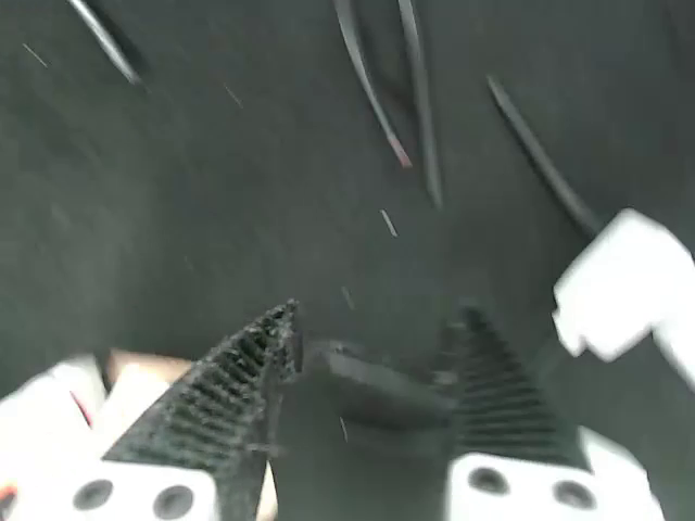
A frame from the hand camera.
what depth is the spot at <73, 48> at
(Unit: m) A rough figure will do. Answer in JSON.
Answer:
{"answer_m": 0.18}
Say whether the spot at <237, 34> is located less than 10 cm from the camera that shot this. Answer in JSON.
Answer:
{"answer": false}
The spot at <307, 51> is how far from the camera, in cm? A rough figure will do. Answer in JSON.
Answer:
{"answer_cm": 19}
